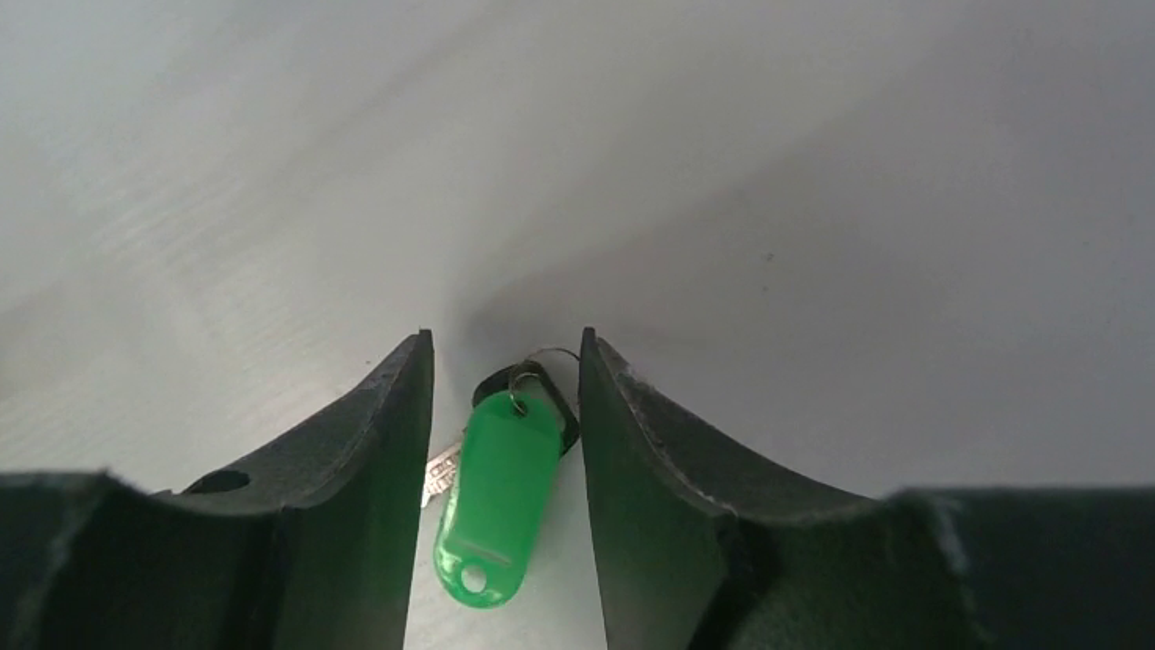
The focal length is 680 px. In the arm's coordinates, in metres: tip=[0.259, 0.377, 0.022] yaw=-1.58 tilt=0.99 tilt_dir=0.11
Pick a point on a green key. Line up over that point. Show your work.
Green key: at (512, 434)
Spot straight below the gripper: (512, 348)
Gap right in the image ≈ 0.002 m
Gap up in the image ≈ -0.019 m
Image right, in the arm's axes = (cos(yaw), sin(yaw)) = (cos(-1.58), sin(-1.58)) = (-0.009, -1.000)
Image up, in the arm's axes = (-sin(yaw), cos(yaw)) = (1.000, -0.009)
Move = gap right * image right + gap up * image up = 0.002 * (-0.009, -1.000) + (-0.019) * (1.000, -0.009) = (-0.019, -0.002) m
Target = tip + move = (0.259, 0.377) + (-0.019, -0.002) = (0.240, 0.375) m
Length of the move = sqrt((-0.019)^2 + (-0.002)^2) = 0.019 m
Already lined up (within 0.02 m)? 0.019 < 0.02, so yes
